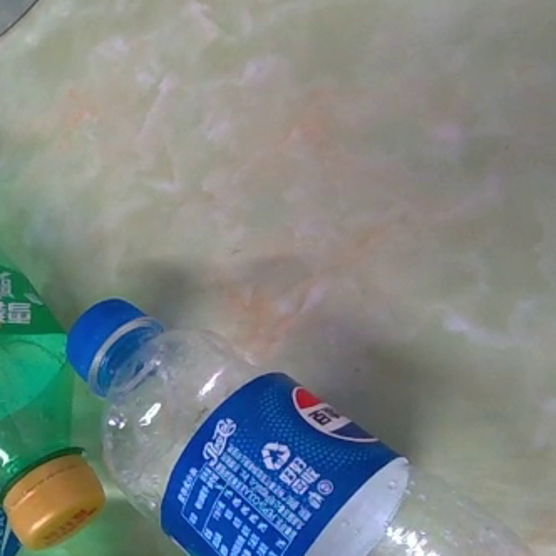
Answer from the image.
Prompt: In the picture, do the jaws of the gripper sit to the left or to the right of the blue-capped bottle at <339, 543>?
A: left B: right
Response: A

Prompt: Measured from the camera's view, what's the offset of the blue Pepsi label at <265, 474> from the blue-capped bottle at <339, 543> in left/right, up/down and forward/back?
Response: left: 0.016 m, up: 0.011 m, forward: 0.012 m

